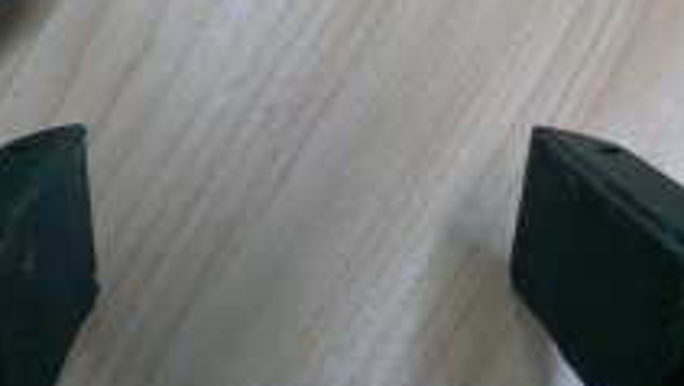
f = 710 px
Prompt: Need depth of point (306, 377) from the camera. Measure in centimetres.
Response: 9.9 centimetres from the camera.

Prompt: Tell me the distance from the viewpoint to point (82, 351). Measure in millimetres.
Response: About 96 millimetres.

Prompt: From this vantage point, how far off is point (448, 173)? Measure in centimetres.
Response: About 11.7 centimetres from the camera.

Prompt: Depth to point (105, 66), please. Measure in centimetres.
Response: The depth is 11.8 centimetres.

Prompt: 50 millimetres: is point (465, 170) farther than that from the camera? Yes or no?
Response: Yes.

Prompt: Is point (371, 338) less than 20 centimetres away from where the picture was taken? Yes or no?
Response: Yes.

